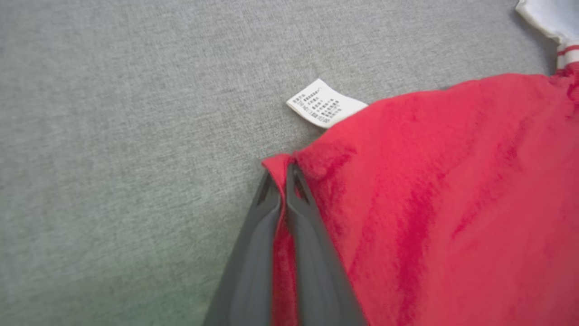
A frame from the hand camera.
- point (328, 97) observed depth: 115 mm
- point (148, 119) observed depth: 99 mm
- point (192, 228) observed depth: 92 mm
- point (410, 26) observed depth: 137 mm
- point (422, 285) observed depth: 96 mm
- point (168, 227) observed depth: 91 mm
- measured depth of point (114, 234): 87 mm
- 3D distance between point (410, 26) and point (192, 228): 170 mm
